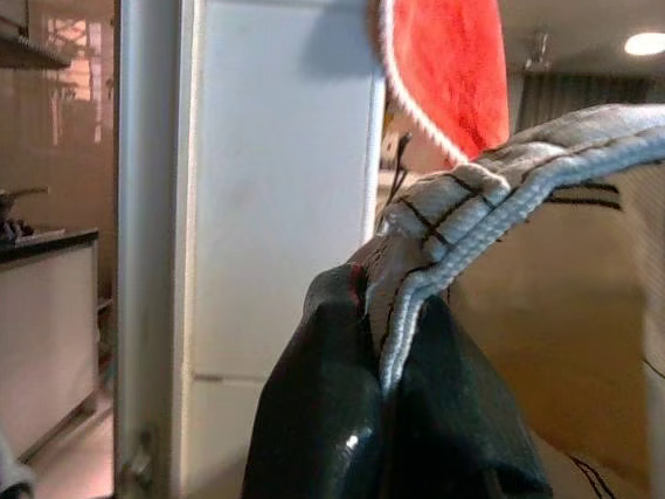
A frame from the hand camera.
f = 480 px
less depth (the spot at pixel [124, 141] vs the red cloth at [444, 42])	The spot at pixel [124, 141].
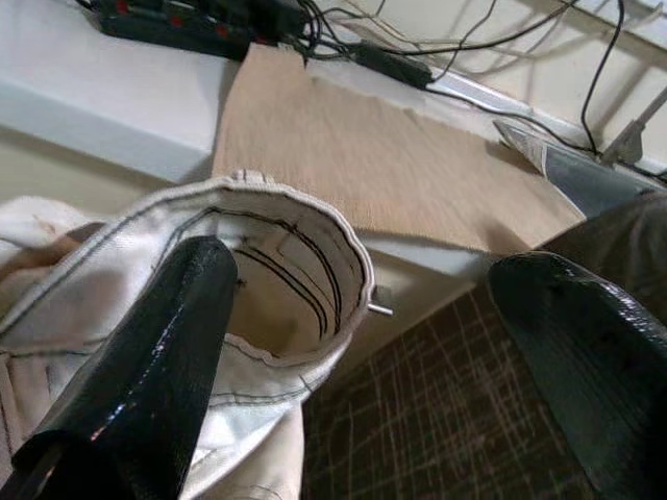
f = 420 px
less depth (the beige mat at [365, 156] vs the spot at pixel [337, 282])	The spot at pixel [337, 282].
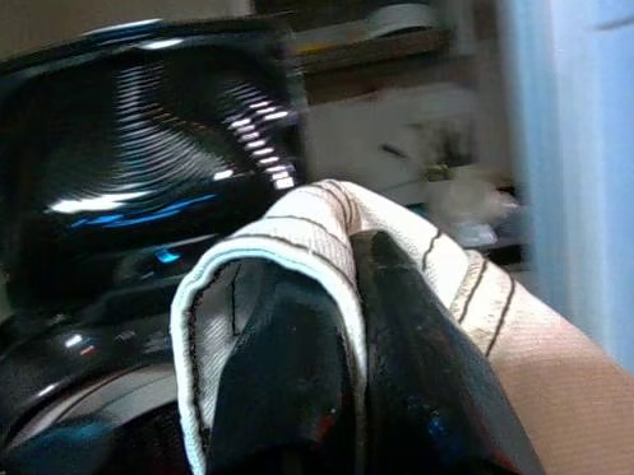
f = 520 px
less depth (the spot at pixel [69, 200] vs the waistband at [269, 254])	The waistband at [269, 254].
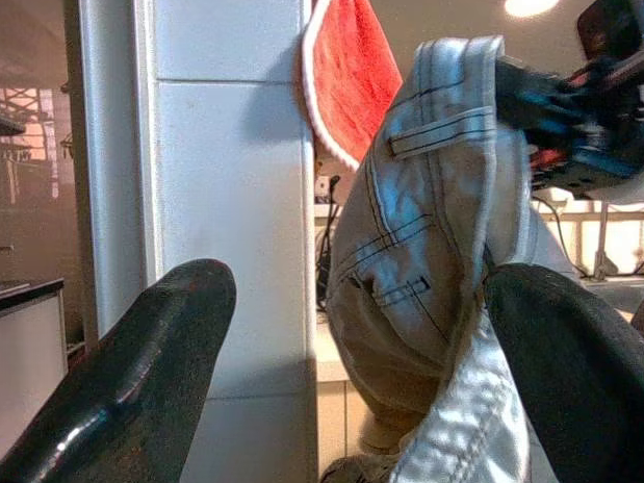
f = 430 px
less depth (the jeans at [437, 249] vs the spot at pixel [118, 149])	The jeans at [437, 249].
